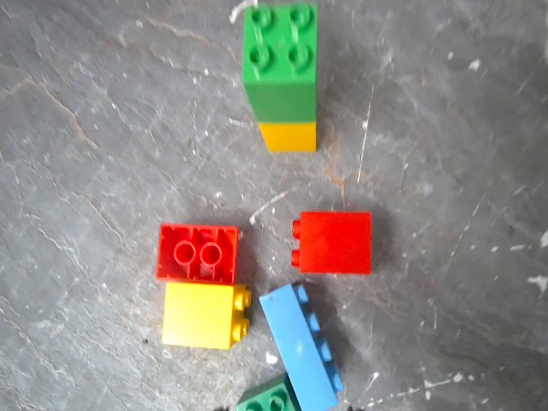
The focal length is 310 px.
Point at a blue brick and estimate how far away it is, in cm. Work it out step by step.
Position in the image: (304, 348)
Edge pixels: (281, 357), (325, 340)
Size in pixels = sqrt((325 - 281)**2 + (357 - 340)**2) = 47 px
Real size ~ 2.6 cm
Depth = focal length * real size / size in pixels = 310 * 2.6 / 47 = 17.1 cm
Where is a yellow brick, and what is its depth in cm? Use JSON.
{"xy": [205, 321], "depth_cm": 17.0}
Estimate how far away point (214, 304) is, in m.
0.170
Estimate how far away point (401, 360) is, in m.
0.190
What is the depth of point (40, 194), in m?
0.219
